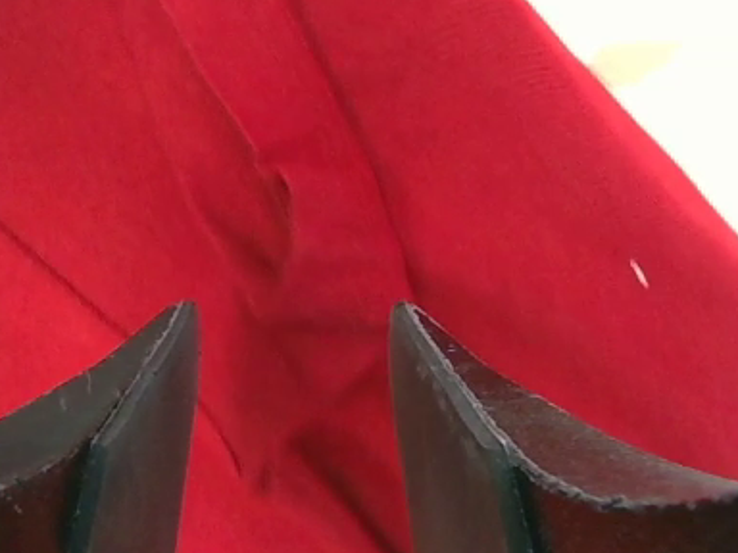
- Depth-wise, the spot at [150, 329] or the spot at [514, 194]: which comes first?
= spot at [150, 329]
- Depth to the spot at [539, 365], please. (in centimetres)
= 19.0
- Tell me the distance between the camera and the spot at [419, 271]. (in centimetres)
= 18.8
